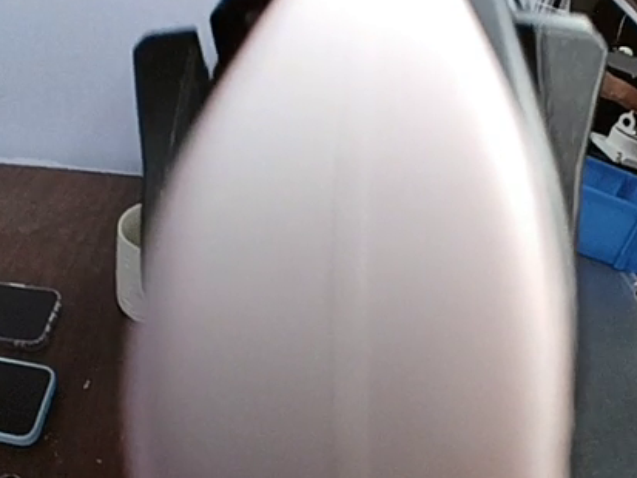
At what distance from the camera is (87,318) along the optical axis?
465 mm

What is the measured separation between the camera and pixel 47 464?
0.33 metres

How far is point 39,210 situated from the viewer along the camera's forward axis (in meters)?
0.59

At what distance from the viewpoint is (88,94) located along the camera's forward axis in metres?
0.69

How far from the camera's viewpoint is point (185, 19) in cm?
64.7

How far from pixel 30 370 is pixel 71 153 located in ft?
1.46

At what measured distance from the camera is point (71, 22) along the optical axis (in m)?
0.64

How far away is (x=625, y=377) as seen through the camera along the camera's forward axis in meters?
0.51

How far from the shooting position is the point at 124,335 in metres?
0.46

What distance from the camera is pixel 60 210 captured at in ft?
1.98

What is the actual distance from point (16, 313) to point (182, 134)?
415mm

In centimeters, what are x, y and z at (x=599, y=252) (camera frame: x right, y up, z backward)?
(42.6, -1.6, -71.2)

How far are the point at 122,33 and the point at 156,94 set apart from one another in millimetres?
618

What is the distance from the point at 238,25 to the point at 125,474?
0.33 m

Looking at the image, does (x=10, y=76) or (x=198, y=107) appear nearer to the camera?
(x=198, y=107)

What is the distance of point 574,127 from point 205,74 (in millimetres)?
103

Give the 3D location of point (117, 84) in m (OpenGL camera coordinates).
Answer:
(-0.290, 0.221, -0.689)

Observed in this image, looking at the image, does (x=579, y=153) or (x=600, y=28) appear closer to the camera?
(x=579, y=153)

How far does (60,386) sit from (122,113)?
44.4cm

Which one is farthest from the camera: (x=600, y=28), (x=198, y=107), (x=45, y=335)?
(x=600, y=28)

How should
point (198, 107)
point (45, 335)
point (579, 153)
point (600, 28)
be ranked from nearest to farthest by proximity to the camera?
point (579, 153) < point (198, 107) < point (45, 335) < point (600, 28)

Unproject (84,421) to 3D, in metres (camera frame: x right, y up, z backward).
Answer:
(-0.192, -0.141, -0.373)

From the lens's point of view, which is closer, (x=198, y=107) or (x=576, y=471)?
(x=198, y=107)
